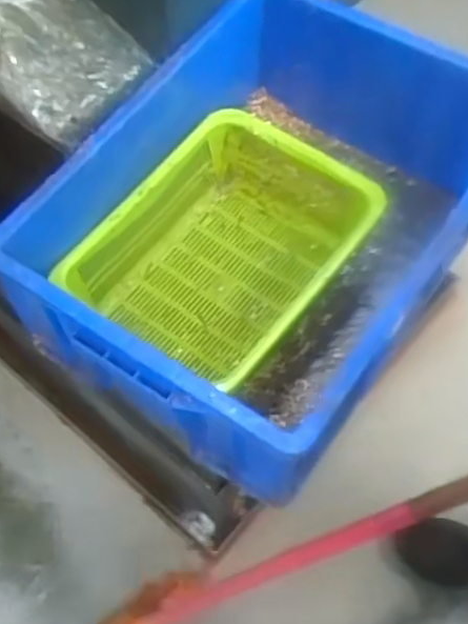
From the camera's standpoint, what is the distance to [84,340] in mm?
633

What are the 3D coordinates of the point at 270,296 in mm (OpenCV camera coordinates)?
(41, -17, 843)

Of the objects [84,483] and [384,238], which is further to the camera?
[84,483]

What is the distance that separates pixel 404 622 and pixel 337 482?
0.24 m

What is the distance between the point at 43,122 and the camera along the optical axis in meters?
0.78

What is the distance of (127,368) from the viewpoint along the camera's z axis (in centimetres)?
63.3

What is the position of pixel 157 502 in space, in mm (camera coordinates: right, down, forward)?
(-127, 315, 1189)

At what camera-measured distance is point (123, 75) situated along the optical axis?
818mm

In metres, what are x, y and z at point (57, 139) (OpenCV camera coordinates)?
(-0.187, -0.182, 0.778)

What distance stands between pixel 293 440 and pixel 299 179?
1.254 feet

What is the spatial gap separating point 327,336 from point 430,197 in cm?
22.7

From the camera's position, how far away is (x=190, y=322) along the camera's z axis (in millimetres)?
817

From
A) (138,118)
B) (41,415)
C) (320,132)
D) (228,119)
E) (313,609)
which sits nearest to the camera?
(138,118)

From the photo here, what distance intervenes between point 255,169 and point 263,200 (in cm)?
3.6

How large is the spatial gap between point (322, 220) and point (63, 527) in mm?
677

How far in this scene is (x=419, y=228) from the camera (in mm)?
869

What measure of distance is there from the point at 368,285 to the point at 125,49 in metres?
0.38

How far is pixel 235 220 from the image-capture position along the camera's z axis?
34.10 inches

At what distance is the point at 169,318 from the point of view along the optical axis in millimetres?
814

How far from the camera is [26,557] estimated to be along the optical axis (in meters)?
1.16

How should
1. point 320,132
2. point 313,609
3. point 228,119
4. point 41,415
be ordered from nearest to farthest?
point 228,119
point 320,132
point 313,609
point 41,415

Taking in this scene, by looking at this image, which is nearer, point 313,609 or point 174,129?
point 174,129

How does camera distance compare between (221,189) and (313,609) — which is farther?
(313,609)
